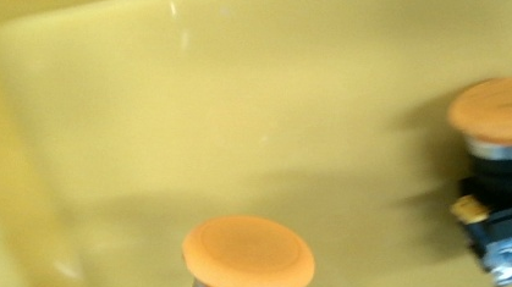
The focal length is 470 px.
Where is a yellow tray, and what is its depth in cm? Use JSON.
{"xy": [106, 78], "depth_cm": 17.8}
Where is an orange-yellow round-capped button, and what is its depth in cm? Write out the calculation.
Position in the image: (248, 258)
Endpoints: (183, 257), (312, 257)
Size in pixels = 312 - 183 = 129 px
True size ~ 3.5 cm
Depth = focal length * true size / size in pixels = 470 * 3.5 / 129 = 12.8 cm
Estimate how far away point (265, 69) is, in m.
0.181
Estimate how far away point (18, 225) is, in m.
0.177
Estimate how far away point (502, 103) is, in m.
0.173
